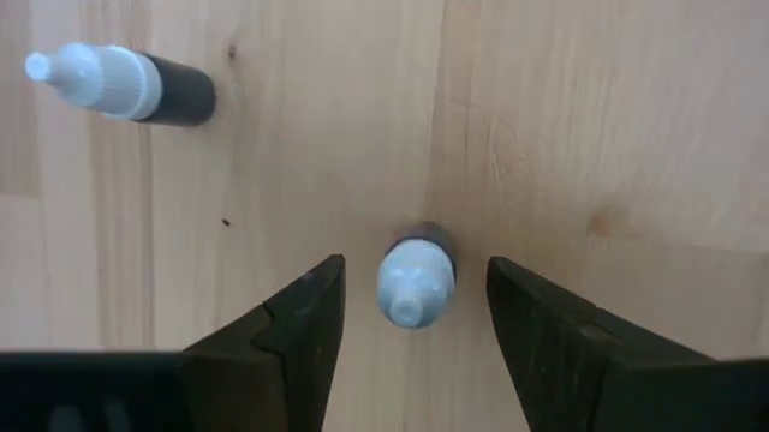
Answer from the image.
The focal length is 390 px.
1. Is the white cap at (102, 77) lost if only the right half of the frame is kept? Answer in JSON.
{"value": "yes"}
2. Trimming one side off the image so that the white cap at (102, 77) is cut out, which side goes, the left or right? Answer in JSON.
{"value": "left"}
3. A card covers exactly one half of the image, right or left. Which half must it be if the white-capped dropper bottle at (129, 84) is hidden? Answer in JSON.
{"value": "left"}
